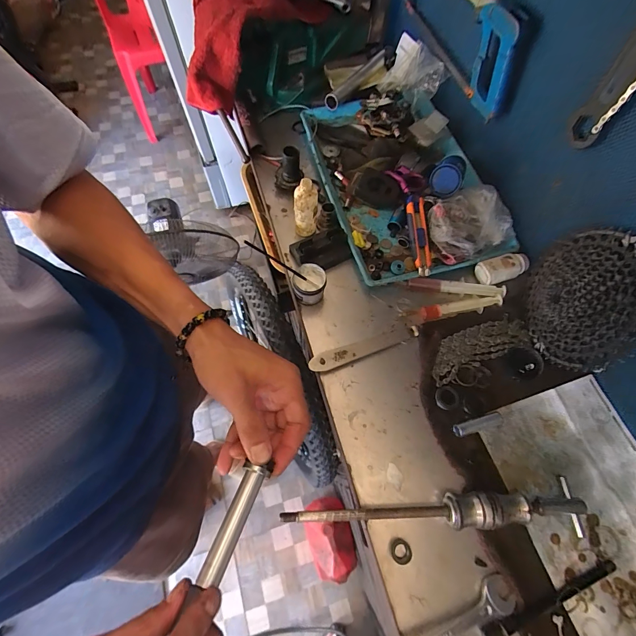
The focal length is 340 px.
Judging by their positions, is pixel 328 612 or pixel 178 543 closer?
pixel 178 543

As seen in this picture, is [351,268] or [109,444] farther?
[351,268]

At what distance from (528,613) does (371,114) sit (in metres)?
0.86

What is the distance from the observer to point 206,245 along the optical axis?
1385mm

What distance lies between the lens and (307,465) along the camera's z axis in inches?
40.12

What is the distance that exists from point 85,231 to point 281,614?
4.300 ft

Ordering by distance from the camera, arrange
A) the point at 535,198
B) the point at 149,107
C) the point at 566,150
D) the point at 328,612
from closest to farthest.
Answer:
the point at 566,150 < the point at 535,198 < the point at 328,612 < the point at 149,107

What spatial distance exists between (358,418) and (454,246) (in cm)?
32.9

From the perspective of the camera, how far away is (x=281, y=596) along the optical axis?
3.672ft

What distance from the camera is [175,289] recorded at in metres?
0.31

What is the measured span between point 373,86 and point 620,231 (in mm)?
618

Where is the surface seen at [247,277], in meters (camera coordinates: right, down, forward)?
(-0.180, -0.102, 0.855)

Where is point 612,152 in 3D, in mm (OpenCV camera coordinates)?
(377, -212, 430)

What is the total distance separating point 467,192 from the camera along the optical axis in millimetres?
611

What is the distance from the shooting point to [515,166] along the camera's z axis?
56.4 cm

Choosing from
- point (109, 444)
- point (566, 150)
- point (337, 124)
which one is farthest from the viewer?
point (337, 124)

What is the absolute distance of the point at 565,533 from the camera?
444mm

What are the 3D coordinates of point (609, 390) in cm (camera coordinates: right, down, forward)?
(44.1, 11.0, 50.7)

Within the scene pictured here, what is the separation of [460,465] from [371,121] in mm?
674

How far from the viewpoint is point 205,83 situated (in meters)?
0.66

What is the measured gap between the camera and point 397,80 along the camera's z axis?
0.74 metres

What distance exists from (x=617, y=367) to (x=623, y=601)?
11.57 inches

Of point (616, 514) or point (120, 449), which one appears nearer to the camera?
point (120, 449)
